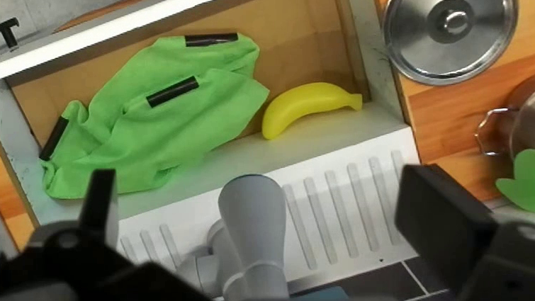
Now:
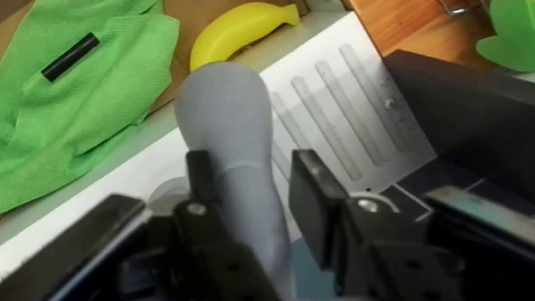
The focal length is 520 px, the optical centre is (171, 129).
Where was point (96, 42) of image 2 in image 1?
[196, 85]
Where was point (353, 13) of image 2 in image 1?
[410, 128]
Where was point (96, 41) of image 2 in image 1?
[196, 85]
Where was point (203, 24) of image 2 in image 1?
[282, 89]
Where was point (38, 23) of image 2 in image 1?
[151, 56]
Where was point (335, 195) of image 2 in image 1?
on the gripper
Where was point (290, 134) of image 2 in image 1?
[334, 204]
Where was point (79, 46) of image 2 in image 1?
[182, 85]
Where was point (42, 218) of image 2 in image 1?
[124, 216]
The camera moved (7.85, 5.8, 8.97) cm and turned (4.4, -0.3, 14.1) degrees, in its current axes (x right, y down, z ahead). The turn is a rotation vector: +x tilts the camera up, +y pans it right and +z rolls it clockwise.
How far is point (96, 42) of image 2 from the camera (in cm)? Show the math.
Same point in image 1: (196, 85)
Lens distortion: small
With the camera's turn undone = (196, 85) rotated by (-4.4, 0.3, -14.1) degrees = (192, 120)
Disparity in x = 192 - 96 = 96 px
Pixels from centre = 192 - 171 = 21 px
Depth = (focal length * move right - pixels from centre * move ahead) / disparity = (520 * 7.85 - 21 * 8.97) / 96 = (4082 - 188.37) / 96 = 3893.63 / 96 = 40.6 cm
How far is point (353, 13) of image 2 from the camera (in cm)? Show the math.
Same point in image 1: (410, 128)
Lens distortion: small
With the camera's turn undone = (410, 128) rotated by (-4.4, 0.3, -14.1) degrees = (410, 109)
Disparity in y = 109 - 13 = 96 px
Pixels from centre = 109 - 129 = -20 px
Depth = (focal length * move down - pixels from centre * move ahead) / disparity = (520 * 5.8 - (-20) * 8.97) / 96 = (3016 - (-179.4)) / 96 = 3195.4 / 96 = 33.3 cm
